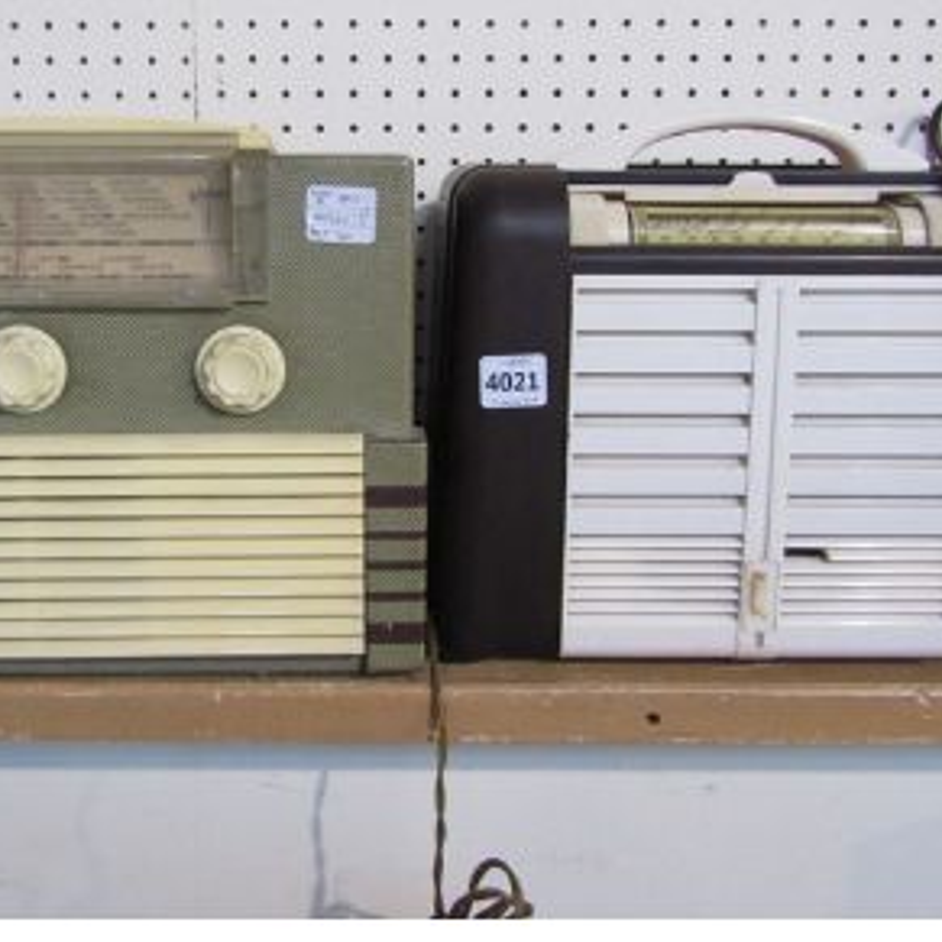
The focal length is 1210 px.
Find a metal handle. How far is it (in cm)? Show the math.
Position in the image: (801, 131)
Edges: (642, 140), (927, 163)
Size in the image = √((927 − 642)² + (163 − 140)²) = 286 px
Real size ≈ 16.0 cm
Distance from the camera = focal length × real size / size in the image = 1210 × 16.0 / 286 = 67.7 cm
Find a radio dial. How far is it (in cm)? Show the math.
Position in the image: (241, 370)
Edges: (195, 367), (286, 373)
Size in the image = √((286 − 195)² + (373 − 367)²) = 91 px
Real size ≈ 4.4 cm
Distance from the camera = focal length × real size / size in the image = 1210 × 4.4 / 91 = 58.5 cm
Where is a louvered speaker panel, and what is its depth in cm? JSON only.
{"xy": [30, 545], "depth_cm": 61.3}
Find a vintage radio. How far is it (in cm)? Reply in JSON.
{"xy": [27, 403], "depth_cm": 58.9}
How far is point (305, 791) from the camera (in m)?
0.73
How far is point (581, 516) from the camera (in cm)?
62.2
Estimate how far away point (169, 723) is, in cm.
62.7
